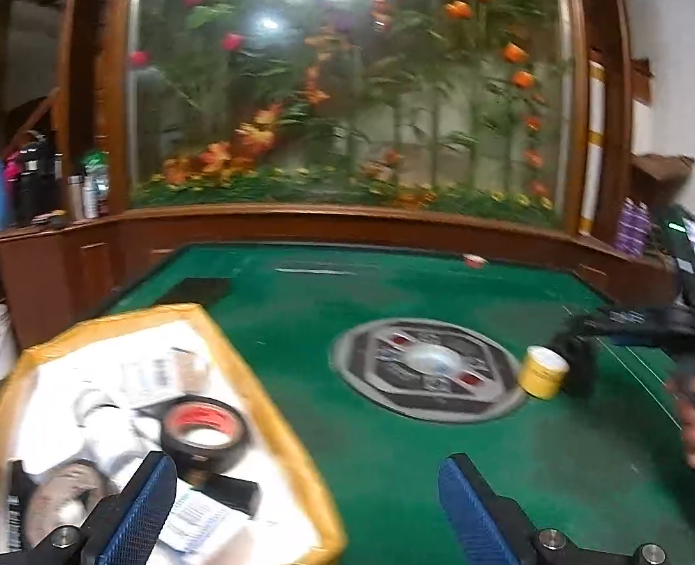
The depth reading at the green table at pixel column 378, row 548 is 0.173 metres.
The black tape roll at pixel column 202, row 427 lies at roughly 0.236 metres from the camera.
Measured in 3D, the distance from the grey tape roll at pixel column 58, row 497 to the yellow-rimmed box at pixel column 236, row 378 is 0.144 metres.
